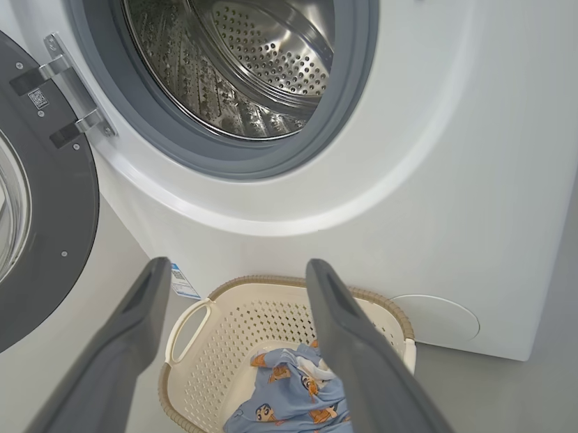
Let me check the distance from the steel drum at (257, 53) to the spot at (536, 178). Give it in centimetres. No need to be exact.
55

Depth of the steel drum at (257, 53) from the viewer (centimetres)? No need to be exact.
69

how much deeper in the frame is the spot at (461, 166) than the spot at (353, 316)
Give it in centimetres. No need to be exact.
23

I'm trying to tell which is farther from the camera, the spot at (286, 2) or the spot at (435, 204).
spot at (286, 2)

Quick sanity check: the spot at (536, 178) more than 10 cm out from the camera?
yes

depth check: the spot at (145, 283) vs the spot at (420, 265), which is farther
spot at (420, 265)

